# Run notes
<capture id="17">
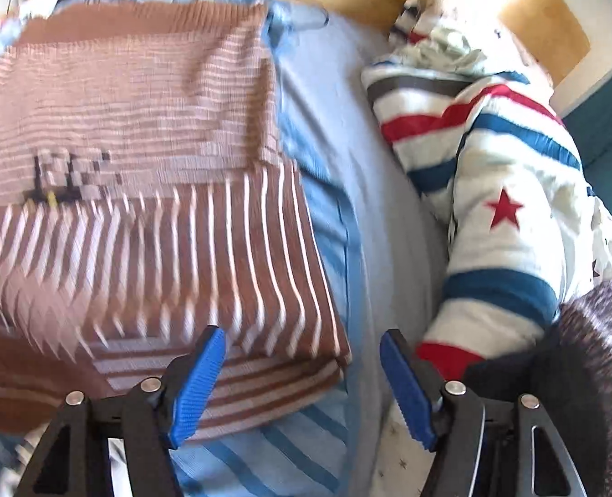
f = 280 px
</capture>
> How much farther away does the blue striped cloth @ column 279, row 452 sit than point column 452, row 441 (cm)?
14.1
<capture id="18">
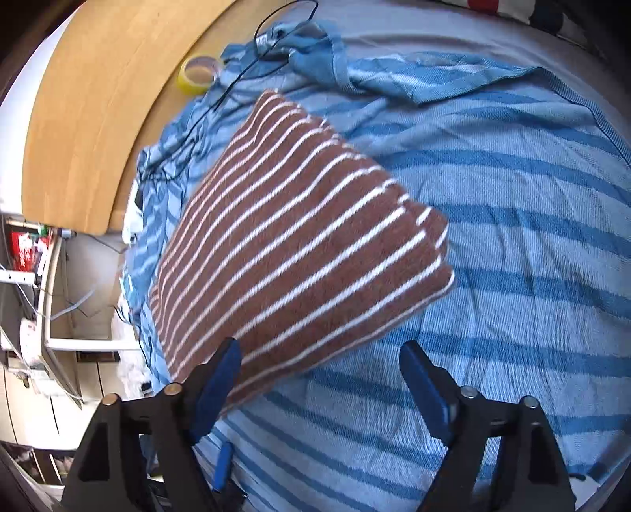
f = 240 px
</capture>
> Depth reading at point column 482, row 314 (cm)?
11.0
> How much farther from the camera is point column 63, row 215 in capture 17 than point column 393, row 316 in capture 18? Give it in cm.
5.7
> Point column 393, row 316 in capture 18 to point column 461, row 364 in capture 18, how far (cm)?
5.6
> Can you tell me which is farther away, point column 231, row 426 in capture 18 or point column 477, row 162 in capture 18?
point column 231, row 426 in capture 18
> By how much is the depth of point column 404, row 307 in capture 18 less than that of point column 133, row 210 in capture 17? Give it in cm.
8.7
